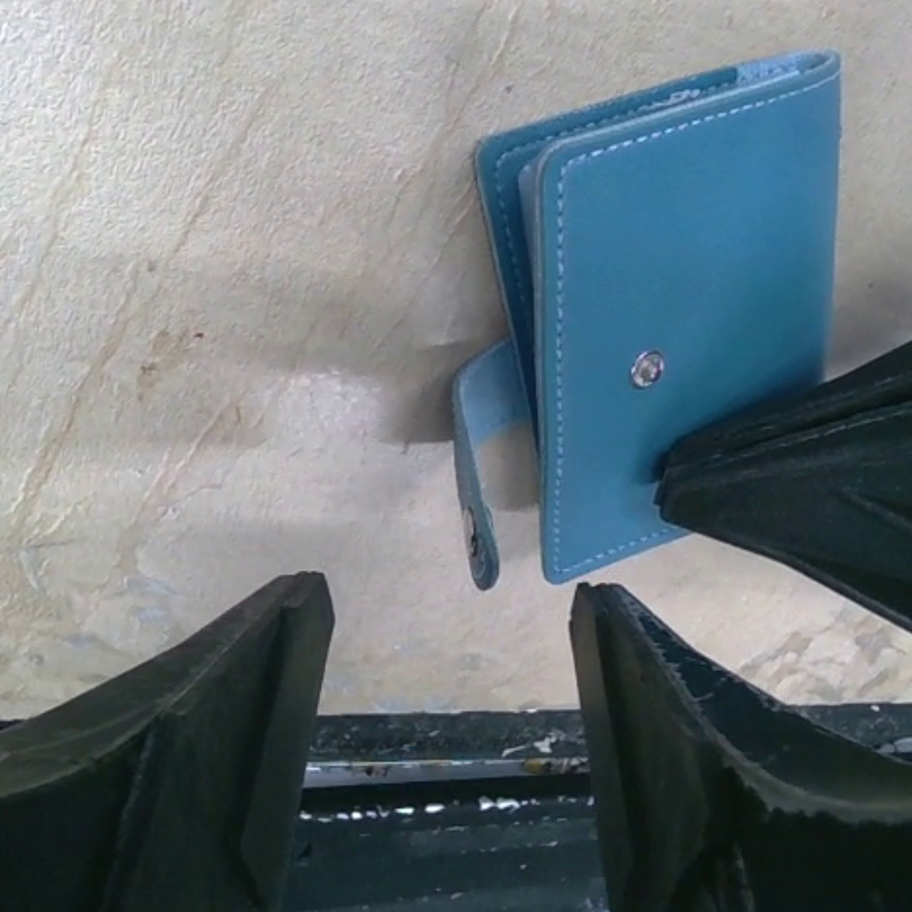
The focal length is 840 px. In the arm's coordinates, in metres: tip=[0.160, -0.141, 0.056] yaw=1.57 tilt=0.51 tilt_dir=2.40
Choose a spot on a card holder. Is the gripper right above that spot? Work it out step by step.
Card holder: pixel (661, 191)
Spot straight below the gripper: (380, 467)
Error right in the image: about 0.048 m
Error up in the image: about 0.063 m
Image right, in the arm's axes = (cos(yaw), sin(yaw)) = (cos(1.57), sin(1.57)) = (0.001, 1.000)
Image up, in the arm's axes = (-sin(yaw), cos(yaw)) = (-1.000, 0.001)
Move = error right * image right + error up * image up = 0.048 * (0.001, 1.000) + 0.063 * (-1.000, 0.001) = (-0.063, 0.048) m
New position = tip + move = (0.160, -0.141) + (-0.063, 0.048) = (0.097, -0.093) m
Length of the move = sqrt((-0.063)^2 + 0.048^2) = 0.079 m
Lined up (within 0.02 m)? 0.079 >= 0.02, so no
